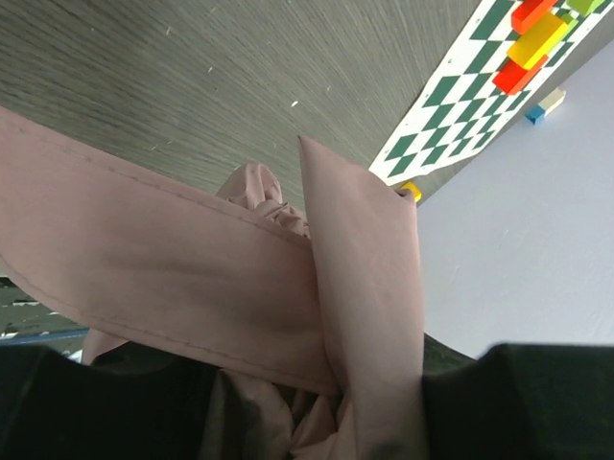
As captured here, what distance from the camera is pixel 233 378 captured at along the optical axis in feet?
0.28

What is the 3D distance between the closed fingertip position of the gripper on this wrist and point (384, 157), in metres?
0.34

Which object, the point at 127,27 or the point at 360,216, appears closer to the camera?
the point at 360,216

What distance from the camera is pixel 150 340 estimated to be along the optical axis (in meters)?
0.08

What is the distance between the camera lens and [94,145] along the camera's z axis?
0.21 m

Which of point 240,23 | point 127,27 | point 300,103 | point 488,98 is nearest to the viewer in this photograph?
point 127,27

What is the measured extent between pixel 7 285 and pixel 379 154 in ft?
1.14

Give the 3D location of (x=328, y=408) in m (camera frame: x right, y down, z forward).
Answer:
(0.004, 0.037, 0.085)

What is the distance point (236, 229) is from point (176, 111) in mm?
157

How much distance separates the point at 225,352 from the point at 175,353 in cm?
1.2

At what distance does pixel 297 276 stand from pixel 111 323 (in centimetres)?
4.0

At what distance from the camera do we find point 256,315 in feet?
0.30

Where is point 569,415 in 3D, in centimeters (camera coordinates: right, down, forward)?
(1.9, 1.4, 3.1)

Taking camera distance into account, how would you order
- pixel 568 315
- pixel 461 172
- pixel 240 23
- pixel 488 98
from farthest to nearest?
pixel 461 172
pixel 568 315
pixel 488 98
pixel 240 23

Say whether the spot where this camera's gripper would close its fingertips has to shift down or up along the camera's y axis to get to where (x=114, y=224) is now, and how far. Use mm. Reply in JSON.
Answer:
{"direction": "up", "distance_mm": 20}

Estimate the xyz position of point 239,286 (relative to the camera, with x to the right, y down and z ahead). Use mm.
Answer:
(-15, 12, 90)

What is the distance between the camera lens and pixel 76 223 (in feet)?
0.28

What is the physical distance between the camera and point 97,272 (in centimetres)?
8.6

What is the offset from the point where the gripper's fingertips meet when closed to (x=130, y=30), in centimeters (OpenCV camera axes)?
(-6.7, -10.4, 2.3)

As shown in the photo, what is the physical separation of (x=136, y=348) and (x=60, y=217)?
0.03 m

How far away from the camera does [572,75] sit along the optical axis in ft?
2.32

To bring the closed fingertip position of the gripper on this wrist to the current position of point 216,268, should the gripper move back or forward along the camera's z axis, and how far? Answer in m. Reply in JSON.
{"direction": "back", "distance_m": 0.060}

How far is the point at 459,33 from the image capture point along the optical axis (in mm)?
349

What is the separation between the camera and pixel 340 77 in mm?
294

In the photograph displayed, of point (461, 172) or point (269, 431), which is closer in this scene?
point (269, 431)

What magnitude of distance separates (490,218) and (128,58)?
67.9 centimetres

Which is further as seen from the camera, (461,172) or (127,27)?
(461,172)
